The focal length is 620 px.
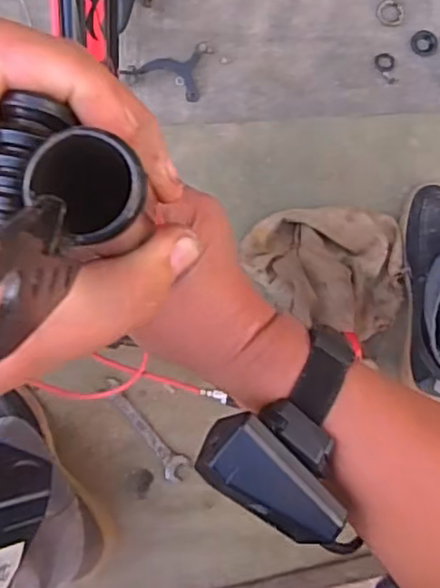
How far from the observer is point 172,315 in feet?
1.018

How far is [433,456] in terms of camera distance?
31.1 centimetres

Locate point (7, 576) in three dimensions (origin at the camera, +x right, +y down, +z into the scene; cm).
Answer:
(-7.8, 10.1, 27.0)

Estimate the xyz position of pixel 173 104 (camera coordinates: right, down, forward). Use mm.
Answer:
(-60, -253, 793)

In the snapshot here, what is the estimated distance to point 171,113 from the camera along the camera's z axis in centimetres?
79.9

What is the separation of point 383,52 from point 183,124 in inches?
11.46

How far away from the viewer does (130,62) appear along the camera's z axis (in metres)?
0.788

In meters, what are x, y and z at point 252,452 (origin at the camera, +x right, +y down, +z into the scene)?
(0.016, 0.067, 0.304)

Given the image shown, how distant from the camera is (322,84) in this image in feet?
2.646

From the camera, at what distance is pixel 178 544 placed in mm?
794

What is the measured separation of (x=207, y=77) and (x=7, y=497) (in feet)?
2.138

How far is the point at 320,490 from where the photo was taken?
31.1cm

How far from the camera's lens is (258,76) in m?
0.802

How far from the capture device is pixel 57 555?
0.715m

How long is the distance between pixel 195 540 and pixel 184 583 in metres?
0.043

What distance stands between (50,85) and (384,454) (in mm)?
238
